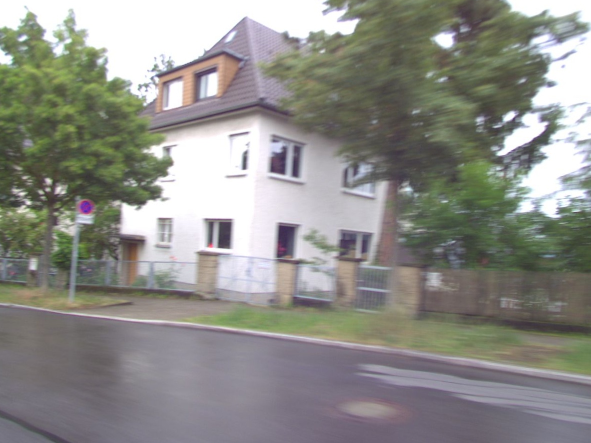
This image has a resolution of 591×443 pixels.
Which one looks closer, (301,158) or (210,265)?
(210,265)

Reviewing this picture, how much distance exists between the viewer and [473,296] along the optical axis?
45.7 feet

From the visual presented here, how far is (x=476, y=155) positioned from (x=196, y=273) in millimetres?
10007

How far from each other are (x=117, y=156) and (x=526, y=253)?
466 inches

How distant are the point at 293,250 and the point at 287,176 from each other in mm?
3540

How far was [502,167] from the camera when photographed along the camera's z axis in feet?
37.4

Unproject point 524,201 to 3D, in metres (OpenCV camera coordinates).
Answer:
(5.06, -0.43, 11.08)

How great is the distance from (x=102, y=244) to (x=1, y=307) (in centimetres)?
1163

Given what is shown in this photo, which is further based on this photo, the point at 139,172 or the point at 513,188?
the point at 139,172

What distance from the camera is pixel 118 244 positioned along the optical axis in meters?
25.6

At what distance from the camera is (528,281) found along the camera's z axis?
1150cm

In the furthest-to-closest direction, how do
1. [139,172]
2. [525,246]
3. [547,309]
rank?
1. [139,172]
2. [525,246]
3. [547,309]

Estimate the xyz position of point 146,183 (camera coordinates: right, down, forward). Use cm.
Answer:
(-480, -118, 1610)

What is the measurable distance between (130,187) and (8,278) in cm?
1203

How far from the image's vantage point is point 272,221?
1791 centimetres

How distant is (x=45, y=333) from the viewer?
14.9 m

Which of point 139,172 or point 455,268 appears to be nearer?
point 455,268

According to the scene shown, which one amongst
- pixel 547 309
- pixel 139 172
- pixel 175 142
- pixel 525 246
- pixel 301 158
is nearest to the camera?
pixel 547 309

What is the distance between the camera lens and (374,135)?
8.52m

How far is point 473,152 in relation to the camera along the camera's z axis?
9499 millimetres

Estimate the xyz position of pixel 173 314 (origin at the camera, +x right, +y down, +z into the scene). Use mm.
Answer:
(-3244, 2388, 13060)

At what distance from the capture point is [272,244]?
58.7 feet

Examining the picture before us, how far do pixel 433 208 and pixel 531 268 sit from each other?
2.78m
